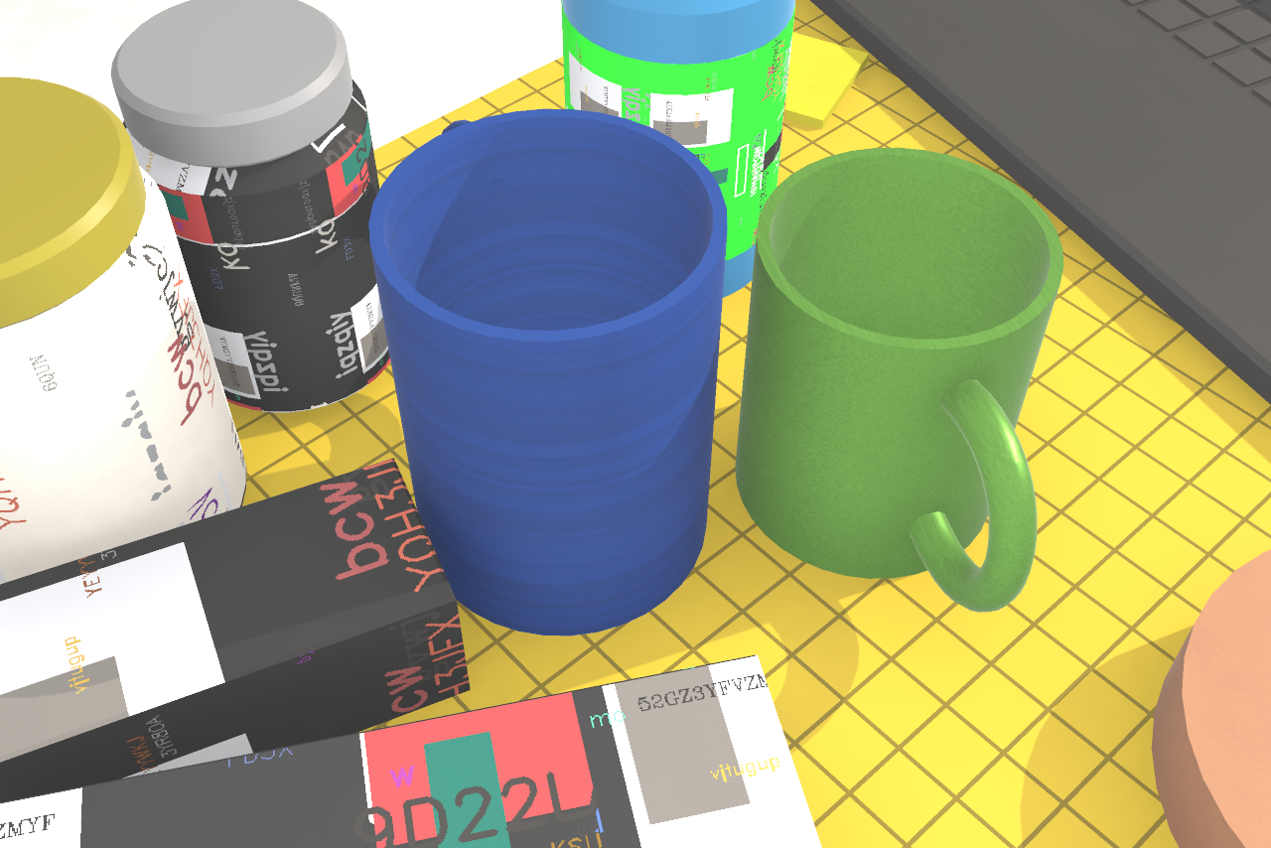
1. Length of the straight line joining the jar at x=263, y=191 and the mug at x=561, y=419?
0.101 m.
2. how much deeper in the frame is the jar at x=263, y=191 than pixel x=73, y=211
0.052 m.
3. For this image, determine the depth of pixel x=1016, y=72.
0.488 m.
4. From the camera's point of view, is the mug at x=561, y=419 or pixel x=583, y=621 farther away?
Pixel x=583, y=621.
